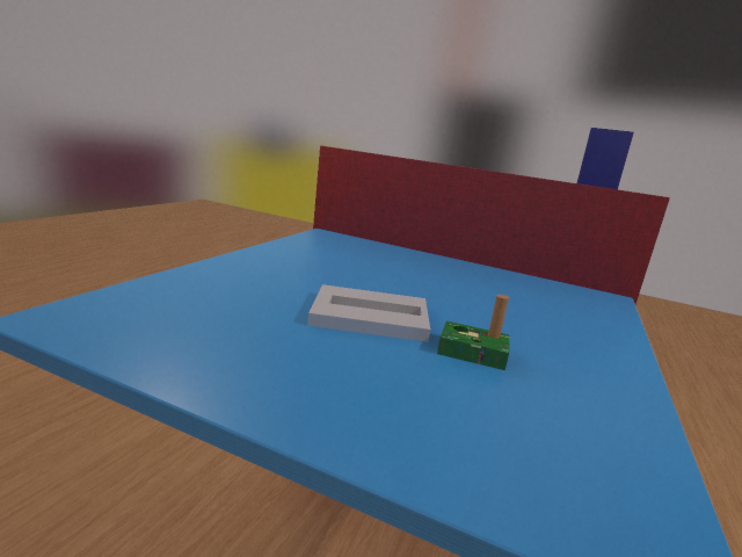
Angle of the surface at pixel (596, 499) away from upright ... 90 degrees
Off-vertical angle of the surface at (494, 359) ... 0 degrees
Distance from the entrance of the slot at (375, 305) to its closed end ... 15 mm
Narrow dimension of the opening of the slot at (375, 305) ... 42 mm
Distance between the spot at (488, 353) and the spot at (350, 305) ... 267 mm
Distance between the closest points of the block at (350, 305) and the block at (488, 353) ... 20 mm
